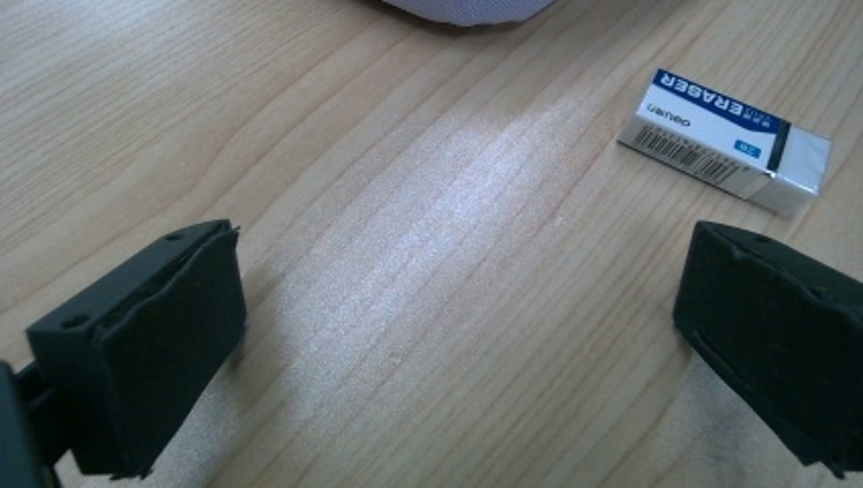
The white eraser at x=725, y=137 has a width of 2.0 centimetres.
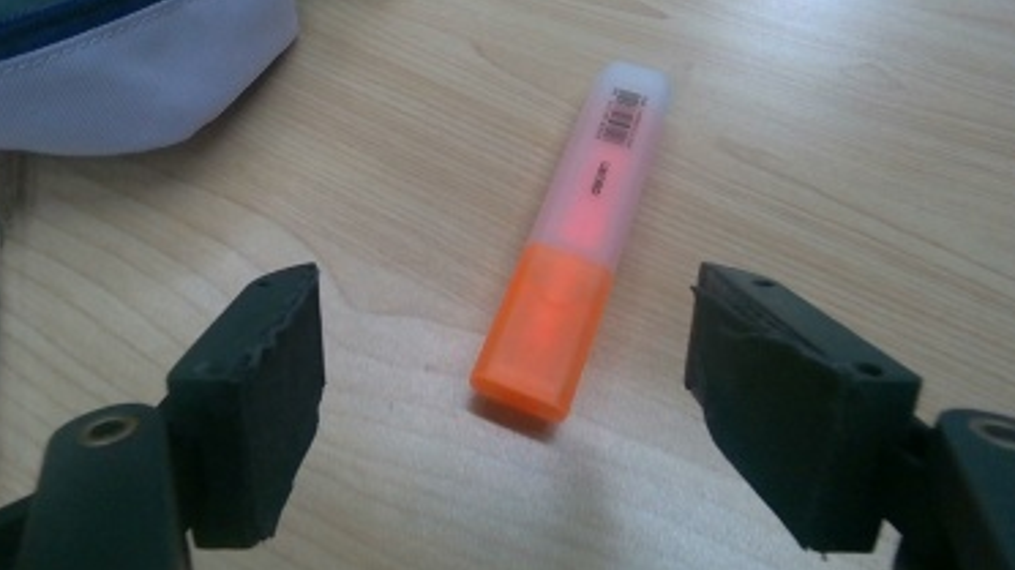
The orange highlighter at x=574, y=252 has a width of 2.2 centimetres.
